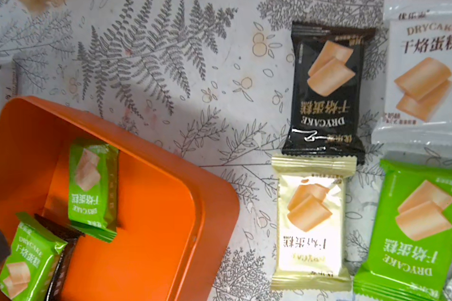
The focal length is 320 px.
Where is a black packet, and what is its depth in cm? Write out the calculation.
Position in the image: (324, 116)
Edges: (293, 89), (359, 95)
Span in the image = √((359 − 293)² + (95 − 89)²) = 66 px
Actual span ≈ 4.2 cm
Depth = focal length × actual span ÷ span in the image = 320 × 4.2 ÷ 66 = 20.4 cm
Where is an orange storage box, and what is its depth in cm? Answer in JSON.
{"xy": [137, 286], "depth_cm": 26.9}
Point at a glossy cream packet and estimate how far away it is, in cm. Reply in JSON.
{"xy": [311, 177], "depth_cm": 20.1}
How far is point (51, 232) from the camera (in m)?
0.28
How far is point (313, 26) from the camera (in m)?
0.21
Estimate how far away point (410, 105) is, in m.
0.19
